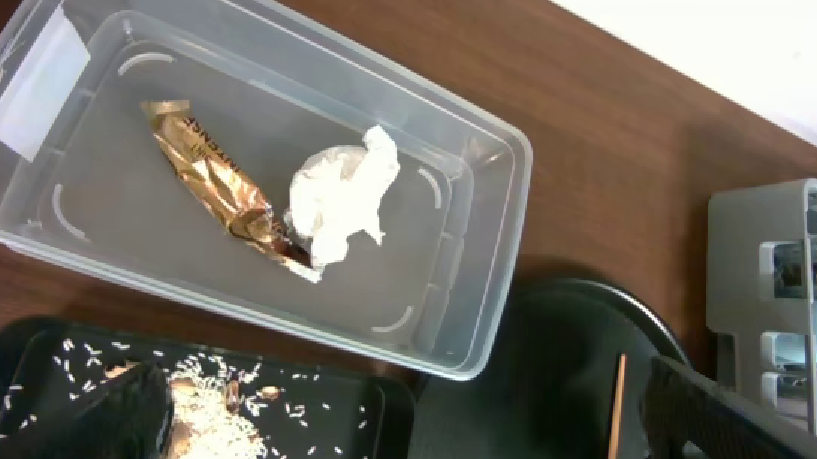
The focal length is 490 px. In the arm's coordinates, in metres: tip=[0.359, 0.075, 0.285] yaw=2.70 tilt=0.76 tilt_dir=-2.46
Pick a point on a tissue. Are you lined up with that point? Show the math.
Tissue: pixel (343, 180)
Where the gripper would land if lowered vertically: (257, 334)
Gap right in the picture ≈ 0.048 m
Gap up in the picture ≈ 0.113 m
Picture right, in the arm's axes = (cos(yaw), sin(yaw)) = (cos(2.70), sin(2.70)) = (-0.904, 0.427)
Picture up, in the arm's axes = (-sin(yaw), cos(yaw)) = (-0.427, -0.904)
Move = gap right * picture right + gap up * picture up = 0.048 * (-0.904, 0.427) + 0.113 * (-0.427, -0.904) = (-0.092, -0.082) m
Target = tip + move = (0.359, 0.075) + (-0.092, -0.082) = (0.267, -0.007) m
Distance to move = sqrt((-0.092)^2 + (-0.082)^2) = 0.123 m
Lined up (within 0.02 m)? 0.123 >= 0.02, so no
